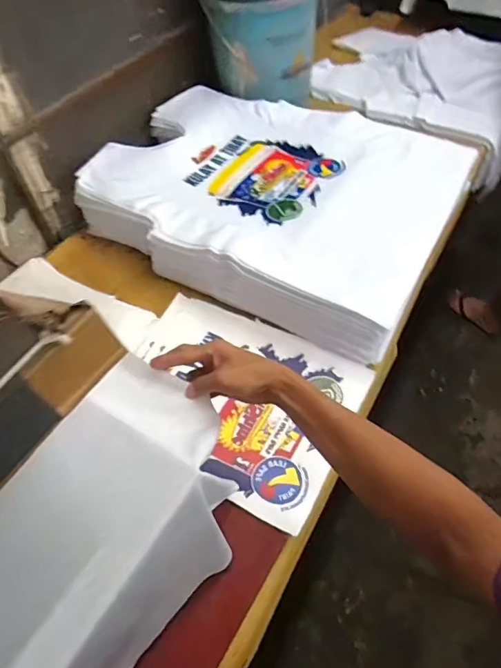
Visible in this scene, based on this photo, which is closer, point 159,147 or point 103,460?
point 103,460

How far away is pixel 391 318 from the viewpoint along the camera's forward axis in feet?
2.742

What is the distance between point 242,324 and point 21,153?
1.863 feet

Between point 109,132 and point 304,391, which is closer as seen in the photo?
point 304,391

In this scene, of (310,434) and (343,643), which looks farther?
(343,643)

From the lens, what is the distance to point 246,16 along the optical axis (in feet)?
3.458

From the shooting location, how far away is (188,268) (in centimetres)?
87.5

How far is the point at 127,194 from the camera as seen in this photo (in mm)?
903

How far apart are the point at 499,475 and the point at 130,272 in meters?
1.264

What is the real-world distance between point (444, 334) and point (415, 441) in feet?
1.284

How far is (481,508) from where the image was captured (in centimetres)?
37.3

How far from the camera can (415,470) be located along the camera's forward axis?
0.411m

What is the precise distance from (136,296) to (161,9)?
718 mm

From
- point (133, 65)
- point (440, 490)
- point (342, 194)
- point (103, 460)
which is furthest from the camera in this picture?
point (133, 65)

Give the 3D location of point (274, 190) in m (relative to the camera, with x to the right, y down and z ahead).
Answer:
(0.052, -0.307, 0.953)

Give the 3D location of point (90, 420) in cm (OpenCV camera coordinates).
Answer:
(-16.7, 9.0, 46.4)

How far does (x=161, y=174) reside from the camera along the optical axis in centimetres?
99.3

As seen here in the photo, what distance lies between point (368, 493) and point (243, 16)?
1102mm

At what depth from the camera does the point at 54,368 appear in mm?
277

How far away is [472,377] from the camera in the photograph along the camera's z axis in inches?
60.98

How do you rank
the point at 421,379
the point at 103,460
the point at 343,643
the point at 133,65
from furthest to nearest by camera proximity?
1. the point at 421,379
2. the point at 343,643
3. the point at 133,65
4. the point at 103,460

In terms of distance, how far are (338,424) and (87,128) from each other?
91.0 centimetres

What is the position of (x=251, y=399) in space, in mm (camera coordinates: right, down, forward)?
(1, 76, 519)
